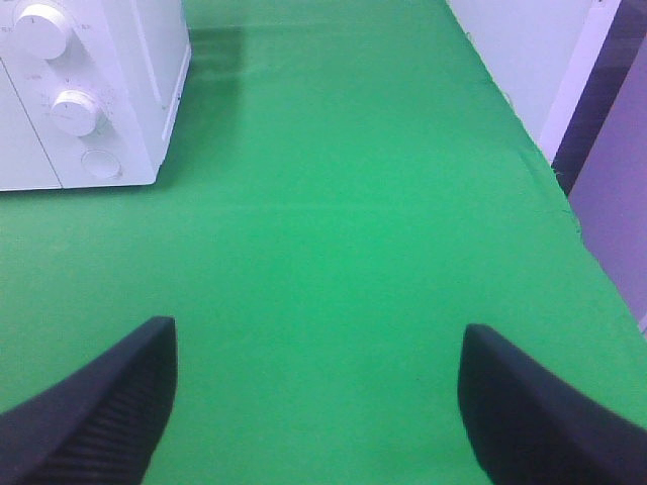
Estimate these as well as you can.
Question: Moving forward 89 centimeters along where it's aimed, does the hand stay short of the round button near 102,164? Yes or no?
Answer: no

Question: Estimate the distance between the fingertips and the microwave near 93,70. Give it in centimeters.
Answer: 39.9 centimeters

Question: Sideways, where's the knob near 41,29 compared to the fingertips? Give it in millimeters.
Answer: left: 208 millimeters

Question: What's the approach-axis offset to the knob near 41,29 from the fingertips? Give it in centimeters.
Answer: 31.8 centimeters

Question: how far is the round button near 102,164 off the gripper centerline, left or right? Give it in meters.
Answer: left: 0.209 meters

